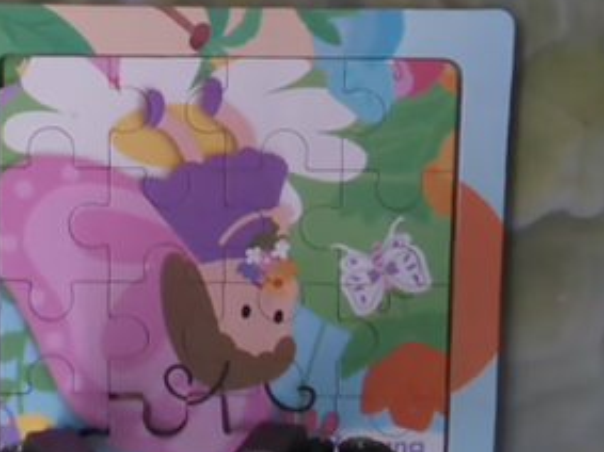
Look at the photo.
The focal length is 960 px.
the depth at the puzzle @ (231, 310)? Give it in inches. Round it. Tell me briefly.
In camera coordinates, the puzzle @ (231, 310) has a depth of 10 inches.

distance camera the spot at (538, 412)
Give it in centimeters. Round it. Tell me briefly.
The camera sees the spot at (538, 412) at a depth of 28 centimeters.

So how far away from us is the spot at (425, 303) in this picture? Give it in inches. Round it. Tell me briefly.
The camera sees the spot at (425, 303) at a depth of 11 inches.

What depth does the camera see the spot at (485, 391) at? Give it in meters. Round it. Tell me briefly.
Seen from the camera, the spot at (485, 391) lies at a depth of 0.28 meters.

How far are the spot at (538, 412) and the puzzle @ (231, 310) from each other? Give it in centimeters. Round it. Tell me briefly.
Measured point to point, the spot at (538, 412) and the puzzle @ (231, 310) are 9 centimeters apart.

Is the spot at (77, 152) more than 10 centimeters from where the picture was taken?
yes

